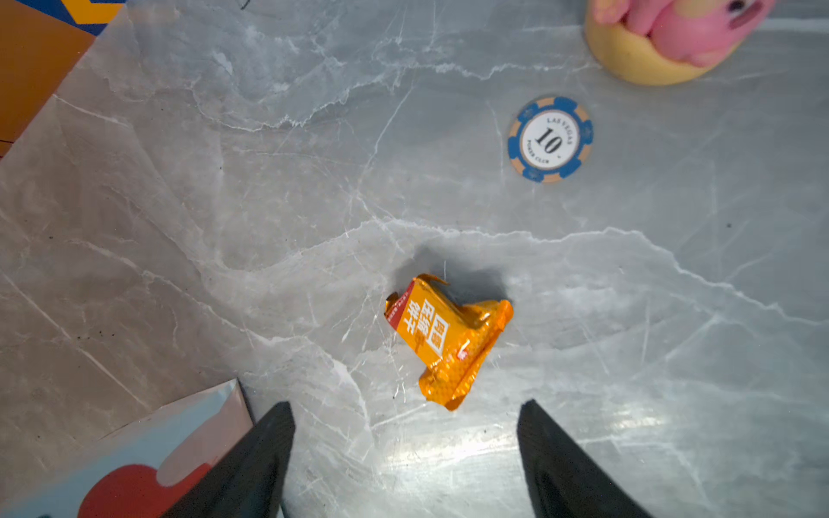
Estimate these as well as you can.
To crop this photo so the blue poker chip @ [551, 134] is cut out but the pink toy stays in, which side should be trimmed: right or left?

left

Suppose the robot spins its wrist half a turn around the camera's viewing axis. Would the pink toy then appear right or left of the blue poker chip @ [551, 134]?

left

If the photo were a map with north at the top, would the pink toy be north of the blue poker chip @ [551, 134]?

yes

